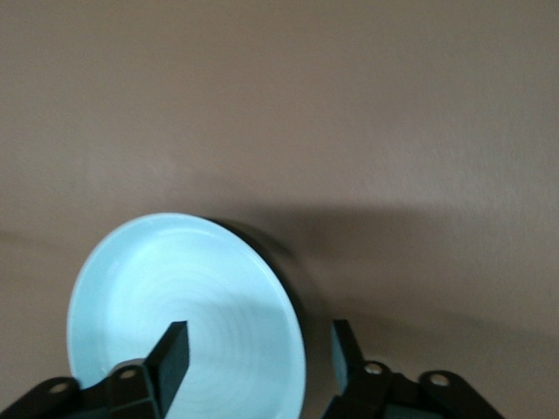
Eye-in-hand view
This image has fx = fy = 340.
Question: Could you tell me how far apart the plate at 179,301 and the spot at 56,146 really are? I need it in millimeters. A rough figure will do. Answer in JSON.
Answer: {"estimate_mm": 175}

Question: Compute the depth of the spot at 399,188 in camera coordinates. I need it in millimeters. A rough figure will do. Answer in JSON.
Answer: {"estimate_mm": 203}

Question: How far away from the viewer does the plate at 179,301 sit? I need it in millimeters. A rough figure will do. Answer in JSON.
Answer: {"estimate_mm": 246}

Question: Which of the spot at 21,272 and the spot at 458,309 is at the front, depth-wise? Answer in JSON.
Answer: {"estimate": "spot at 458,309"}

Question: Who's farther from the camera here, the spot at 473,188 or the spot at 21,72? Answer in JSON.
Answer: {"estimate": "spot at 21,72"}

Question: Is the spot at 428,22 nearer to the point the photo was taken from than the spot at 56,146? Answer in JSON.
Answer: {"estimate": true}

